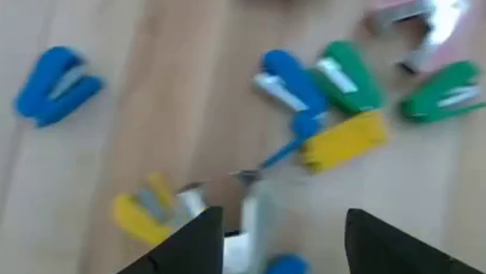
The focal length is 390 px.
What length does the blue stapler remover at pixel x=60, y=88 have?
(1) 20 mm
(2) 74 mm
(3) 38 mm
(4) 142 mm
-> (3)
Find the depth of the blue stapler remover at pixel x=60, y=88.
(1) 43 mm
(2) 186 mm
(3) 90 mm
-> (2)
